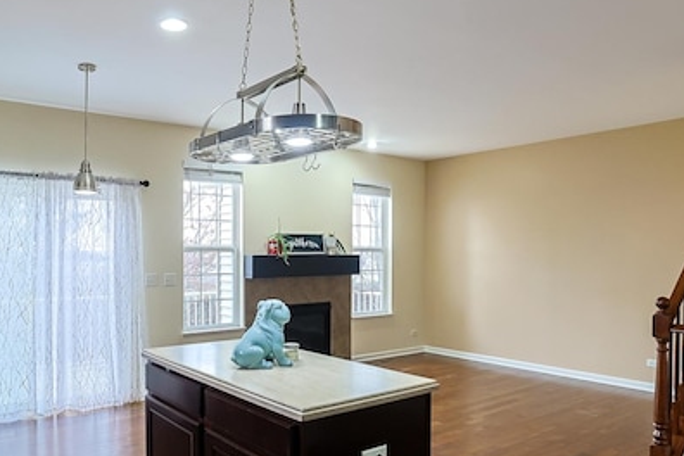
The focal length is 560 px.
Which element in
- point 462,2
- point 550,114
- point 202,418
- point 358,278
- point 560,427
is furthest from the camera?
point 358,278

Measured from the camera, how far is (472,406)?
4976mm

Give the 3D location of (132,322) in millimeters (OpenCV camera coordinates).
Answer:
(-1932, 876, 5119)

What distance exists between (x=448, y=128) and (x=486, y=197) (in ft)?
5.25

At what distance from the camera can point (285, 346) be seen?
2.61 m

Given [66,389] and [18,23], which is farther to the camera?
[66,389]

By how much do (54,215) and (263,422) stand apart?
12.0 ft

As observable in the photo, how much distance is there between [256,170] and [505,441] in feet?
12.1

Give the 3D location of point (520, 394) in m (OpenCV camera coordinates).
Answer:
(1.77, 1.65, 5.40)

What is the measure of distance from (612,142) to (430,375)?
3185 millimetres

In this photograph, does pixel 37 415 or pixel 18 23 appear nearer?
pixel 18 23

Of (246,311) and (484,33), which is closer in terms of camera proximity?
(484,33)

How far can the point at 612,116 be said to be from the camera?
17.6ft

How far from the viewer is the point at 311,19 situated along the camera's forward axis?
3.16 metres

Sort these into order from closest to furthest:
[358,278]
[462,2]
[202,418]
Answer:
[202,418]
[462,2]
[358,278]

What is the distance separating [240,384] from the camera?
212cm

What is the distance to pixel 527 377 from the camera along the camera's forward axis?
615cm

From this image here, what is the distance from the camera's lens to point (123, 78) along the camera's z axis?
417 centimetres

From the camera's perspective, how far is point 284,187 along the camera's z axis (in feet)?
20.9

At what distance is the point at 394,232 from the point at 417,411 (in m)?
5.40

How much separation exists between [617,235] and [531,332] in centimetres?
151

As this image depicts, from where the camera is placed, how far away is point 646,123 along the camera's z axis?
5.61 m

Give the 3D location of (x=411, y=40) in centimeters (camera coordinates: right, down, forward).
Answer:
(43, -113, 345)
